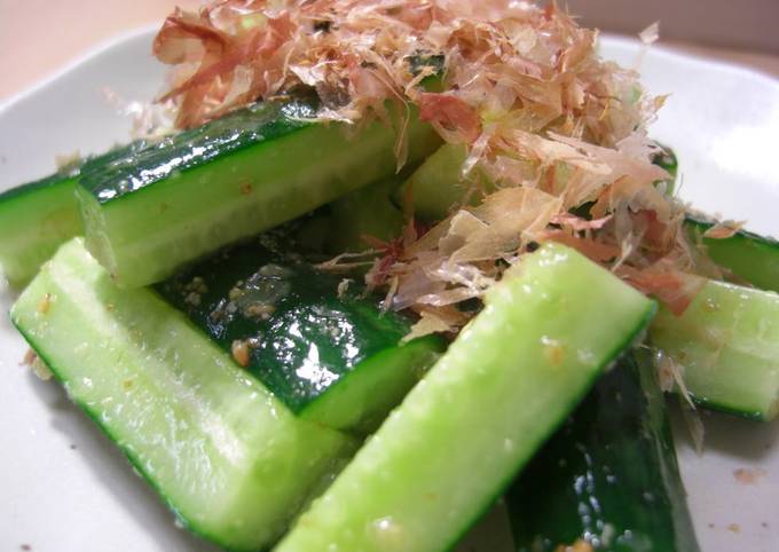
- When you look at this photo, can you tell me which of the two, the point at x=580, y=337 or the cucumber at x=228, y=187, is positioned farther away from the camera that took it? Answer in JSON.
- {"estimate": "cucumber at x=228, y=187"}
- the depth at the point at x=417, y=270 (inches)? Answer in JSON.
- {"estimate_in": 5.7}
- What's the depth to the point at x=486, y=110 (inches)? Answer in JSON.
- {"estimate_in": 6.1}
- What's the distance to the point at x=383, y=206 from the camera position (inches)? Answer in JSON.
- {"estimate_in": 6.5}
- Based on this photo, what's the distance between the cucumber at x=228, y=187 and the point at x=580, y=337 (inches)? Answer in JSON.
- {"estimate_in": 2.0}
